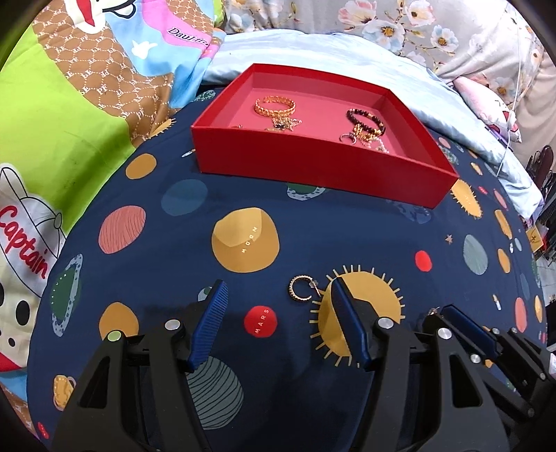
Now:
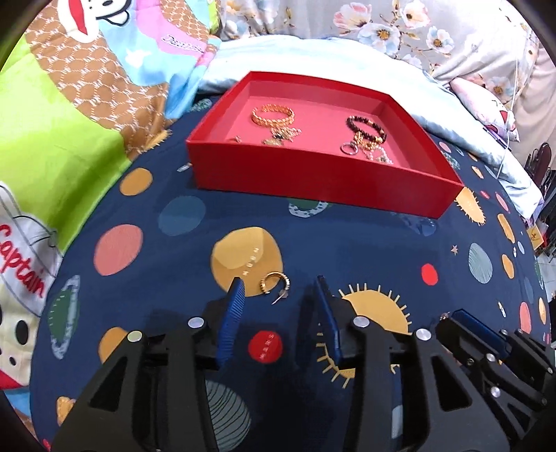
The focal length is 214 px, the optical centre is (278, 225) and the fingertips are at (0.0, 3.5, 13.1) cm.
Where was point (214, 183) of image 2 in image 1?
[216, 167]
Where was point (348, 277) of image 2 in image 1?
[342, 258]
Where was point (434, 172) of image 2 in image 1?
[430, 162]
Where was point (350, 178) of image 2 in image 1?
[347, 165]
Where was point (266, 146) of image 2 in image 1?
[268, 132]
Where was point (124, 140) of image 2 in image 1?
[130, 128]
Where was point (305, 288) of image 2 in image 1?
[301, 265]
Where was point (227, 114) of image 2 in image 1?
[230, 104]
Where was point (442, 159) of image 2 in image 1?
[439, 152]
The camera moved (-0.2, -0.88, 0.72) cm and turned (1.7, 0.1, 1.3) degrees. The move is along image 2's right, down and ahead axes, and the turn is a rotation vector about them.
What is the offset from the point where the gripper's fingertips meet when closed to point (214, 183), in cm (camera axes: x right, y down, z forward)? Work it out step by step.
Match in image 1: (216, 167)
Lens distortion: small
With the camera's turn undone = (216, 167) rotated by (-1.7, -0.1, -1.3) degrees = (215, 175)
Shift in y = 175 - 183 = -8 px, too small to triangulate
Depth by eye ≈ 16.9 cm
Right of the camera ≈ -5.3 cm
Down from the camera ≈ -3.5 cm
Offset = (right, down, depth) - fingertips = (-5.3, -3.5, 16.9) - (0.0, 3.5, 13.1) = (-5.3, -7.0, 3.8) cm
Between the fingers? no
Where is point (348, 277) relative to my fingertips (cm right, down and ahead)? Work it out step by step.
Match in image 1: (342, 258)
Lens distortion: too large to triangulate
Depth by eye ≈ 13.9 cm
Right of the camera ≈ 4.8 cm
Down from the camera ≈ 3.5 cm
Offset = (right, down, depth) - fingertips = (4.8, 3.5, 13.9) - (0.0, 3.5, 13.1) = (4.8, 0.0, 0.8) cm
Between the fingers? maybe
